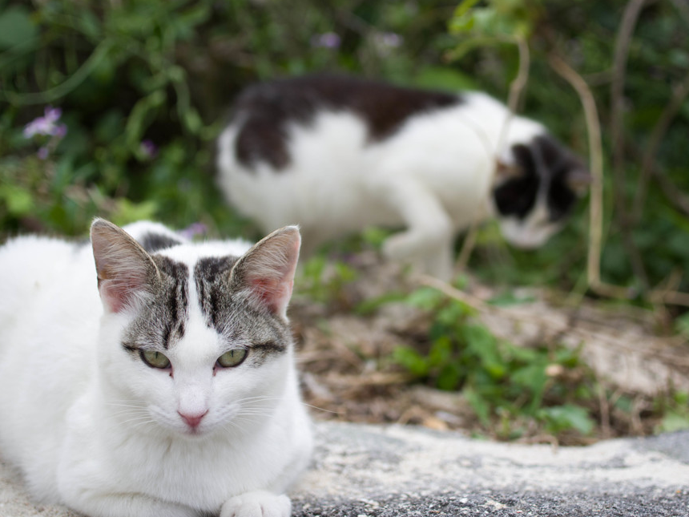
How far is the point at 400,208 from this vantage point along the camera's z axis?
4519mm

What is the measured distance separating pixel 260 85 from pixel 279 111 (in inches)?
11.8

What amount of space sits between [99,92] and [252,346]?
4.15 meters

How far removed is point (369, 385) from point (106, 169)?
2.02 m

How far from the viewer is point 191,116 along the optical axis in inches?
178

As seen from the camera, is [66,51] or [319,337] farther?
[66,51]

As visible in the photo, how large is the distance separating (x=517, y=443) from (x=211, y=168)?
2966 mm

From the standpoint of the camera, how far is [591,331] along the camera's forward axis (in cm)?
423

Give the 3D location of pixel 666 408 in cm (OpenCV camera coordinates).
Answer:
(142, 66, 318)

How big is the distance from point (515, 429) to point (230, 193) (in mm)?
2486

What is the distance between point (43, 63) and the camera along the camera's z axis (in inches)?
194

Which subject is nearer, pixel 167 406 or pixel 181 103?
pixel 167 406

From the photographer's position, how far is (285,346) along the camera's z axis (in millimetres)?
1853

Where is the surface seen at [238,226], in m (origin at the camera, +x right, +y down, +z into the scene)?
(-0.74, -0.22, 5.06)

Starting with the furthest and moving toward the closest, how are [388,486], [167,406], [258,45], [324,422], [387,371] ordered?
[258,45] > [387,371] > [324,422] > [388,486] > [167,406]

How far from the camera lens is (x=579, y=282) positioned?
4.83 metres

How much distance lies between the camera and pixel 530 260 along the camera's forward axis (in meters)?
5.65

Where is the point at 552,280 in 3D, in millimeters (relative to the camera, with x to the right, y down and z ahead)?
(1507, 163, 5240)

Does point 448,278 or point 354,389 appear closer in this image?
point 354,389

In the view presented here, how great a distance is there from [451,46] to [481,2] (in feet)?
1.27

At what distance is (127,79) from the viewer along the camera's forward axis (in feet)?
18.2

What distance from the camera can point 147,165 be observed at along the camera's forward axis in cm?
556

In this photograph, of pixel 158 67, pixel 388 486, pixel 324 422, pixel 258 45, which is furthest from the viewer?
pixel 258 45
